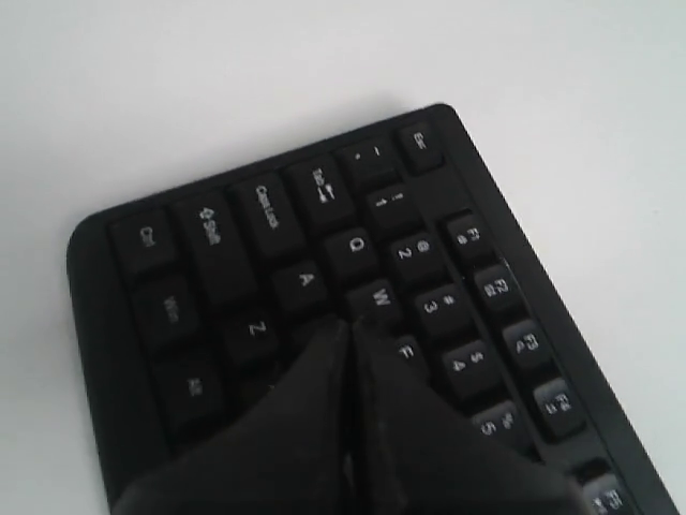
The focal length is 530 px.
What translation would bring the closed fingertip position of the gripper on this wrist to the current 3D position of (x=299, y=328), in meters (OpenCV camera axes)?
(-0.014, -0.007, 0.035)

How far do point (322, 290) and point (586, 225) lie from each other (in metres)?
0.103

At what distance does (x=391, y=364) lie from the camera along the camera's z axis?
9.2 cm

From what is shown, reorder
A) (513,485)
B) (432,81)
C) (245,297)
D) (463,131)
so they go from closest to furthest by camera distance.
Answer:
1. (513,485)
2. (245,297)
3. (463,131)
4. (432,81)

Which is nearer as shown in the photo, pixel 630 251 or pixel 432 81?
pixel 630 251

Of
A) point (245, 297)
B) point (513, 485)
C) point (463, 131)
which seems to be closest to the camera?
point (513, 485)

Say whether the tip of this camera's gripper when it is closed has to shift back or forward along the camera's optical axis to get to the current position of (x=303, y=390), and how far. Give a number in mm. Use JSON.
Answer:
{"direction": "back", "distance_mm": 37}

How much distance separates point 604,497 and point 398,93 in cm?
15.1

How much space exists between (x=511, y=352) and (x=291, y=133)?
10.9cm

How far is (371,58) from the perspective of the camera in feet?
0.702

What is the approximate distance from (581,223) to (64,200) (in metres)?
0.182

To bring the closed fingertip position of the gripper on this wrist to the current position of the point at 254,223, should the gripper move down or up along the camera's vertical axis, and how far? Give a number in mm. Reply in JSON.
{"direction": "up", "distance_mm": 38}

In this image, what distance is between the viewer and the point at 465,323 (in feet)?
0.521

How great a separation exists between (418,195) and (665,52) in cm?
13.7

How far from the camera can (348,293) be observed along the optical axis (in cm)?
15.9

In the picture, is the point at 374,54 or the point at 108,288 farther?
the point at 374,54

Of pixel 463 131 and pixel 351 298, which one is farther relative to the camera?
pixel 463 131

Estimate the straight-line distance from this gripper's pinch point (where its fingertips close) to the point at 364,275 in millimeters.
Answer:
48

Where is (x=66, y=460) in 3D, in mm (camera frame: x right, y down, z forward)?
(-79, 65, 154)

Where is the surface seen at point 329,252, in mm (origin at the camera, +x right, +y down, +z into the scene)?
(-4, 5, 163)

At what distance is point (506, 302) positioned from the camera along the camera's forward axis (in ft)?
0.531

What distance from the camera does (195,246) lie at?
0.528 ft

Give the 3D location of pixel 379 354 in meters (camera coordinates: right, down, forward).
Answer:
(0.007, 0.021, 0.096)

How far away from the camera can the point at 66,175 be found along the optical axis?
7.25 inches

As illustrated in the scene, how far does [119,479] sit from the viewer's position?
14.4 cm

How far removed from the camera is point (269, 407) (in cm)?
7.8

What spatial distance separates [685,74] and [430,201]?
13.3 cm
